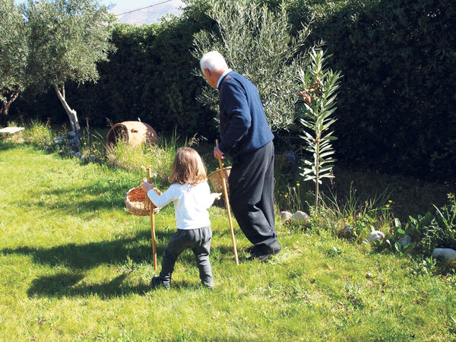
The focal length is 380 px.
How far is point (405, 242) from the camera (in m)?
4.043
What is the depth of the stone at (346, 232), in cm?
438.3
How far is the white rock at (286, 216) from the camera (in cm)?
487.5
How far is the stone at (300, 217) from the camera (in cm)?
468.0
